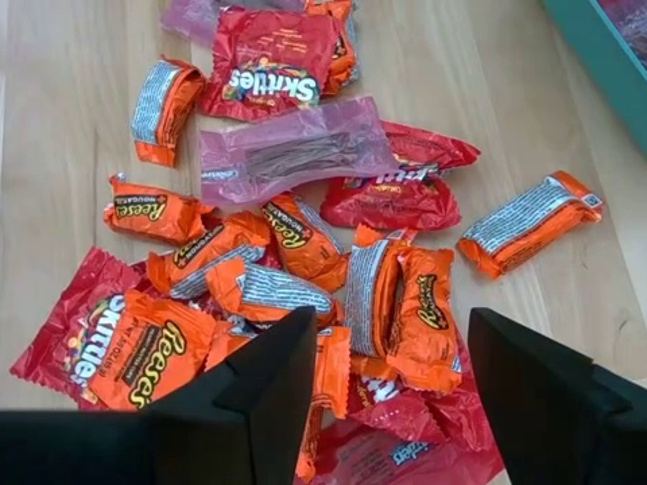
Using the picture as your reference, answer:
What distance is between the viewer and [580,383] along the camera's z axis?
6.3 cm

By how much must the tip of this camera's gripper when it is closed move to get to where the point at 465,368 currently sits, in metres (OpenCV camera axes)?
(0.052, 0.043, 0.101)

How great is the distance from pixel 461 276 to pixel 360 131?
0.104m

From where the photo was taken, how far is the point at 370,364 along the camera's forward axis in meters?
0.220

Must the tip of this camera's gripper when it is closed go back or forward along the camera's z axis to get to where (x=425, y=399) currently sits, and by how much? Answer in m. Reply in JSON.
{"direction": "forward", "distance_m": 0.098}

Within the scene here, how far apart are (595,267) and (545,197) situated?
4.7 centimetres

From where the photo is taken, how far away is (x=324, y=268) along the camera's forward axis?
0.243 m

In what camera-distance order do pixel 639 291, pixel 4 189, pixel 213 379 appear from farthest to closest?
pixel 4 189
pixel 639 291
pixel 213 379

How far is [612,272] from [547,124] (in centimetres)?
9.3

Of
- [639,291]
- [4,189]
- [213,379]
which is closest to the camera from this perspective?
[213,379]

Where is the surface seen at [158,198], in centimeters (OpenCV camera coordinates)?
(-9.7, -2.6, 26.3)

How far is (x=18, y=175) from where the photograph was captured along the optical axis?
308mm

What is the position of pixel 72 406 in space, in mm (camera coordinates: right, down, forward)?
(-146, 96, 262)

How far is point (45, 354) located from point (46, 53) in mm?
221

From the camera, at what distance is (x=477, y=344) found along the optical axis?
0.314 feet

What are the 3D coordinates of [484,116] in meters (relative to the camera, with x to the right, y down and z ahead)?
(0.098, -0.077, 0.256)

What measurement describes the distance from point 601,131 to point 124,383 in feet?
0.982

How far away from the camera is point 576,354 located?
0.242ft

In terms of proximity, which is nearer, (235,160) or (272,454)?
(272,454)

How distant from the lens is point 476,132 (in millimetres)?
255

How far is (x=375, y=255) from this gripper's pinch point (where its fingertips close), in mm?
121

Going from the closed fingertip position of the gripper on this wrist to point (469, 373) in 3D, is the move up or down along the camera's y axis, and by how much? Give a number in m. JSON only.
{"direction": "down", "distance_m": 0.045}

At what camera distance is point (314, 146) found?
25.4 cm

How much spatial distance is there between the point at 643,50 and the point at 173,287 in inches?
11.55

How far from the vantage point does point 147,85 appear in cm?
28.6

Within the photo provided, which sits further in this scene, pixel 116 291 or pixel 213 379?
pixel 116 291

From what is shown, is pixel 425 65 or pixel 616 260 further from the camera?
pixel 425 65
